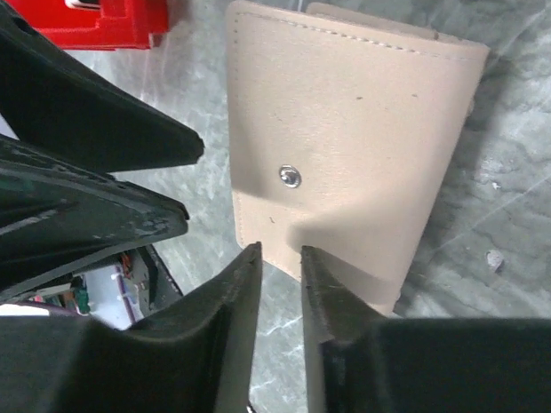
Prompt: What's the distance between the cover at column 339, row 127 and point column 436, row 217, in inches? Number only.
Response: 1.9

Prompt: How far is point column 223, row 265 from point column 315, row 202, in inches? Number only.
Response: 6.3

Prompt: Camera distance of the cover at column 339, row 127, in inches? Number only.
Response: 4.5

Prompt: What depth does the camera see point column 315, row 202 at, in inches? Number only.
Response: 5.3

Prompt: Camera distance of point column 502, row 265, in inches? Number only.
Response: 4.5

